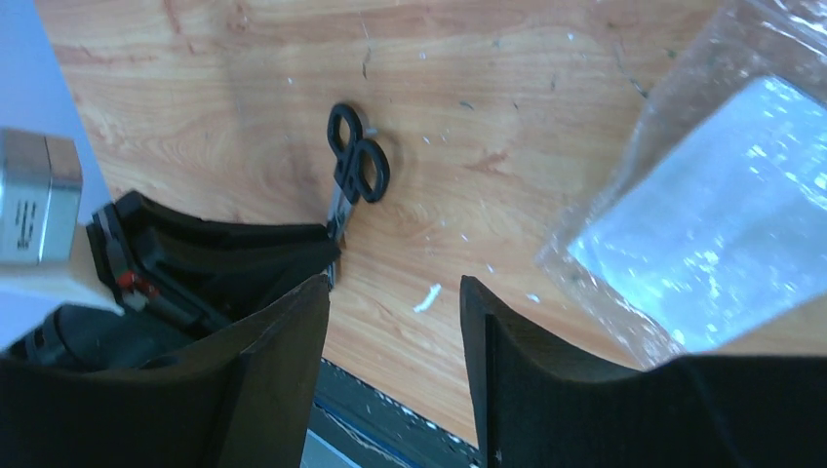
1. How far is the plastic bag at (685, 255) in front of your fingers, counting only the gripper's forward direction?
Roughly 0.5 inches ahead of the tips.
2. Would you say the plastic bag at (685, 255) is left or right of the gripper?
I'd say right.
